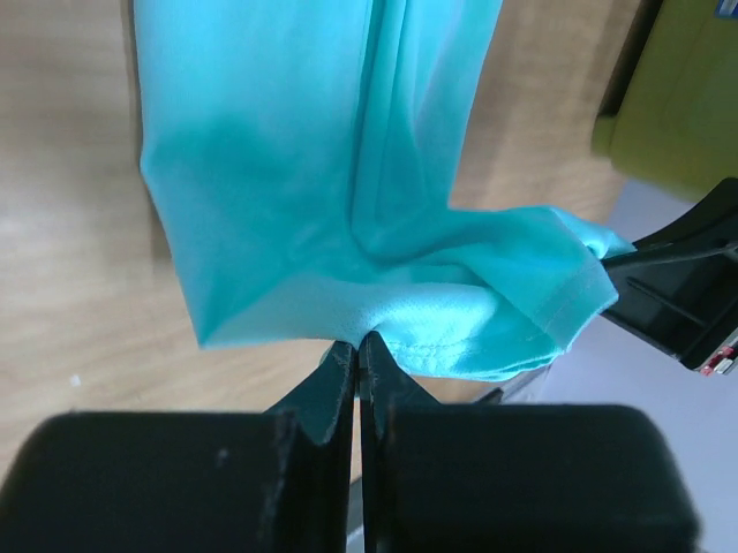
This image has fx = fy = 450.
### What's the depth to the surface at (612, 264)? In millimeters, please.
243

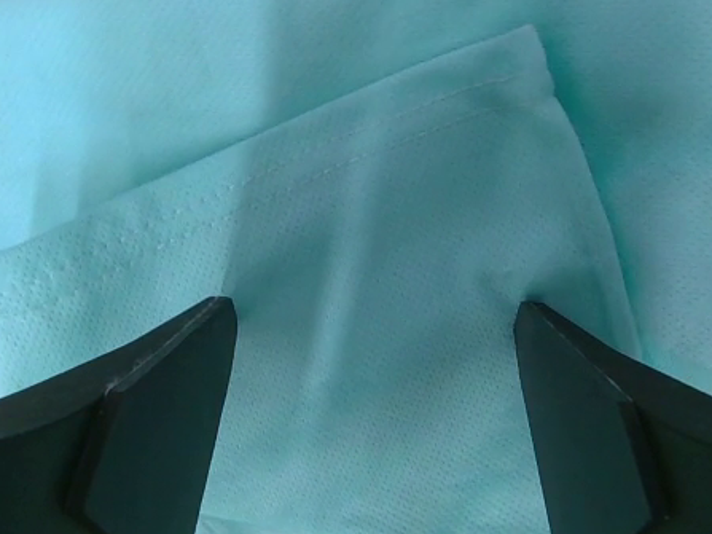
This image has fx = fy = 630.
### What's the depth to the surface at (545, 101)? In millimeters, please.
137

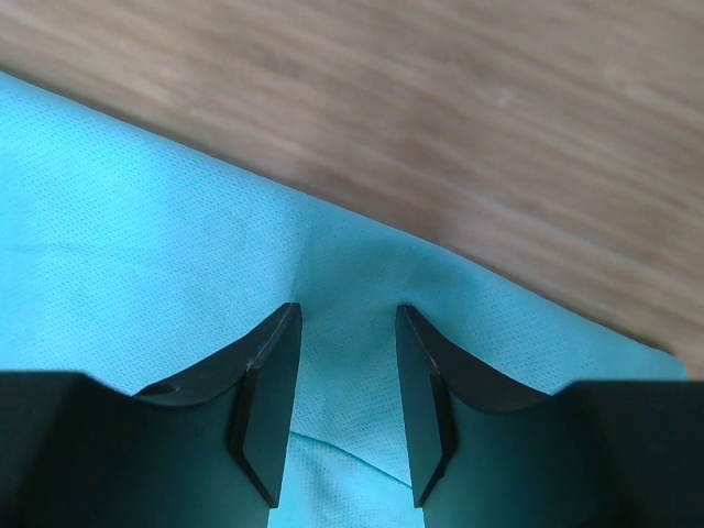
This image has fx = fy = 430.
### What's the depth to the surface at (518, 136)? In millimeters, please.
137

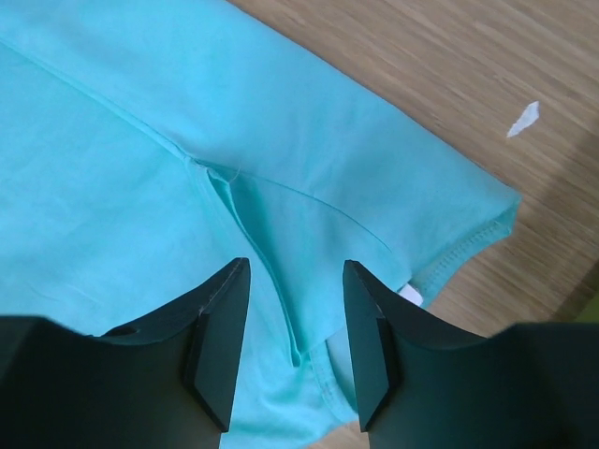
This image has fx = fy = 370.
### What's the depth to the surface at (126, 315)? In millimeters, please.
304

